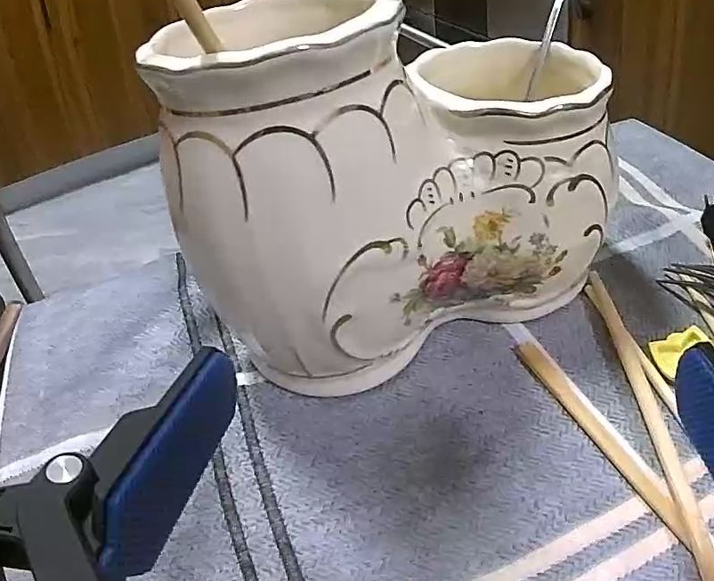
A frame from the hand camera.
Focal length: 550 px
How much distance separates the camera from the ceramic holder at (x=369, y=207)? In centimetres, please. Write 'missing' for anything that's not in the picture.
15.3 cm.

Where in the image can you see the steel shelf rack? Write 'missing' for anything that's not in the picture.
missing

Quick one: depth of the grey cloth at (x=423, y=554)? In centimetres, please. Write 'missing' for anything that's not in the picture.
15.6 cm.

